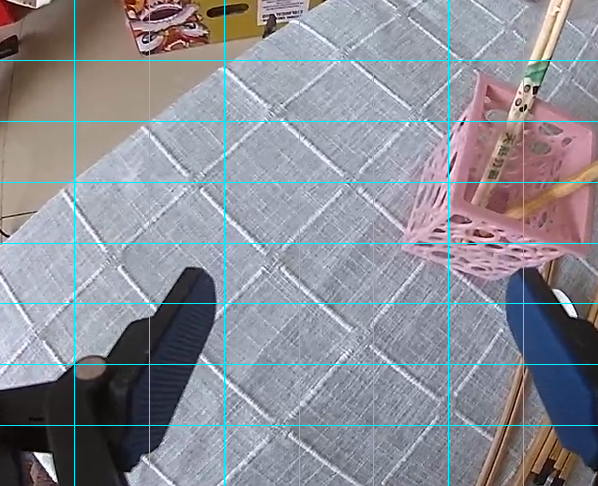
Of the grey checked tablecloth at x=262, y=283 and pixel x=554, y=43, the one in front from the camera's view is pixel x=554, y=43.
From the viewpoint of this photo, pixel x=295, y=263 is 27.5 cm away.
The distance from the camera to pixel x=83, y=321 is 25.5 cm.
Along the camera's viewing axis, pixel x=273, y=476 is 24.2 cm out.
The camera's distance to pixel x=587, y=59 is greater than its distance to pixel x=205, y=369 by 8.4 cm.
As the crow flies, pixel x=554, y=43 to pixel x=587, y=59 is 24.0 cm.
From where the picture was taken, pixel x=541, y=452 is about 24.7 cm away.
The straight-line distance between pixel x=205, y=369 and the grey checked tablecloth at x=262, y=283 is 6.2 cm.
